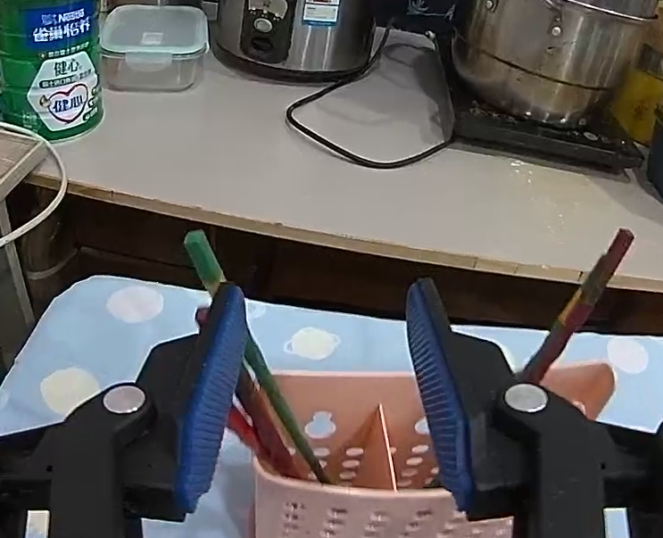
lens-to-pink perforated utensil holder at (377, 536) distance ... 25.0cm
Euclidean distance the pink perforated utensil holder at (377, 536) to the green tin at (47, 45) ... 51.5cm
the green tin at (47, 45) z distance from camera ... 46.6cm
depth reading for the grey counter at (413, 197) ... 57.4cm
d(the grey counter at (413, 197), the surface at (130, 412)) ... 52.0cm
the surface at (583, 340) camera depth ... 48.7cm
